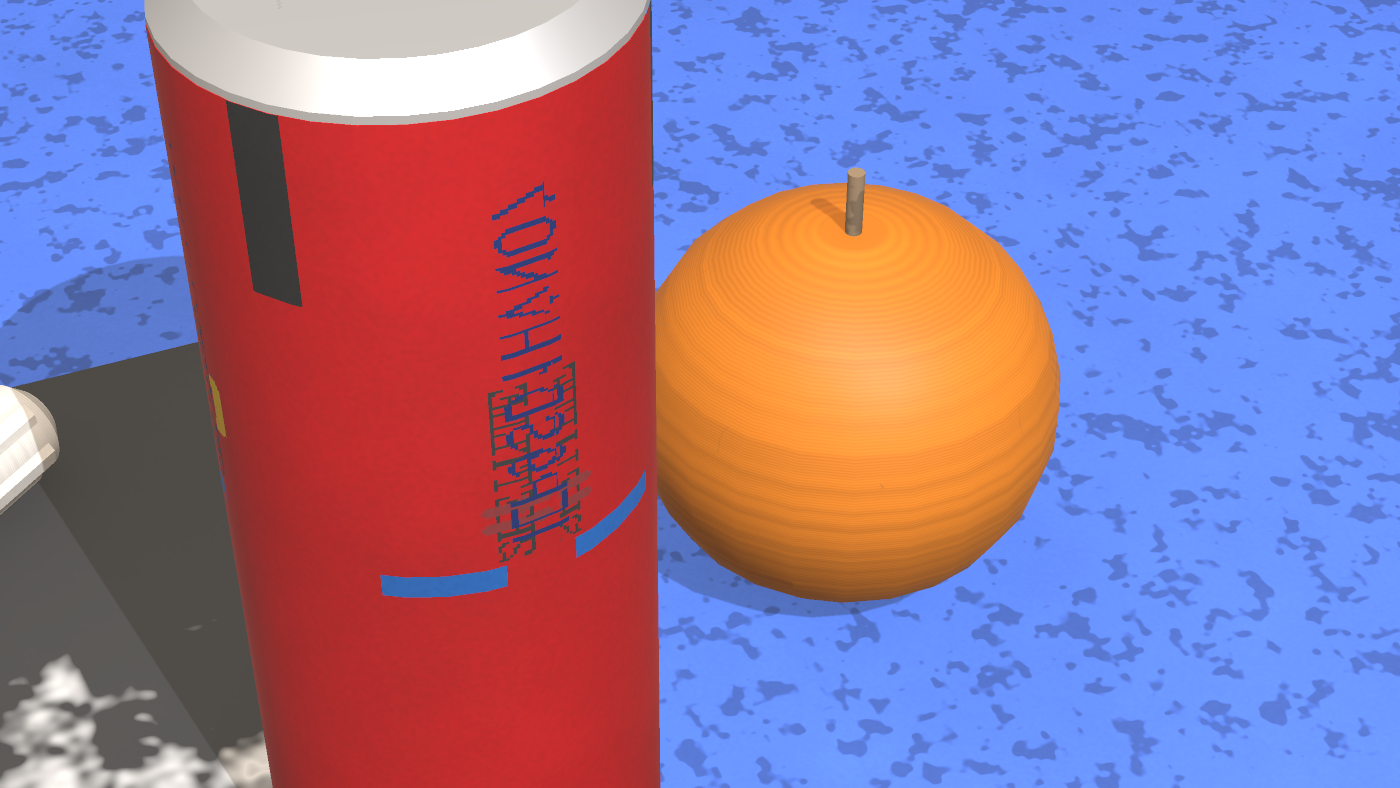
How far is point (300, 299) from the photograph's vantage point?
9.58 inches

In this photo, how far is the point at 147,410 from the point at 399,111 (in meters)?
0.183

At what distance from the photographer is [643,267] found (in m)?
0.262

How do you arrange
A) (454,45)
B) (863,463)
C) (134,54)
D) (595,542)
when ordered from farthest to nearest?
(134,54) > (863,463) > (595,542) > (454,45)

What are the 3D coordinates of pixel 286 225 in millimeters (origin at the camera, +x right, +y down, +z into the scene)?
(-42, -17, 238)

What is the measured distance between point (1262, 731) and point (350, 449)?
15.6cm

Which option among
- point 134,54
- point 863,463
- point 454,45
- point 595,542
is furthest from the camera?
point 134,54

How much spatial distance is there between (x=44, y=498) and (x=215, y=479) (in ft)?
0.089

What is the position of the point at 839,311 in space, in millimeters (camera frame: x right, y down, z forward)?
(20, -12, 329)

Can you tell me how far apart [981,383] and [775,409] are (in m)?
0.029

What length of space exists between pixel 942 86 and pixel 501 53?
0.863 feet

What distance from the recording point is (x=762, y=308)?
332mm

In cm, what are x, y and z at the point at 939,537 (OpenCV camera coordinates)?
(3.4, 2.1, 33.7)

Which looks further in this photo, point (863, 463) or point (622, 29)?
point (863, 463)

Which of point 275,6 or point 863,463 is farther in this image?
point 863,463

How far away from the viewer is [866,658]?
0.356 metres

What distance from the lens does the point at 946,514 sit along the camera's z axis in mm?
334

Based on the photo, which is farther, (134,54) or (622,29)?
(134,54)

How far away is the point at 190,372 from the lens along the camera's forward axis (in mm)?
404

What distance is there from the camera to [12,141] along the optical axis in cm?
46.5

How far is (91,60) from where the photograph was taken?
0.489 metres

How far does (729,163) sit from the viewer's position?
1.509 feet

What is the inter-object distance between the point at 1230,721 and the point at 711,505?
8.3 cm
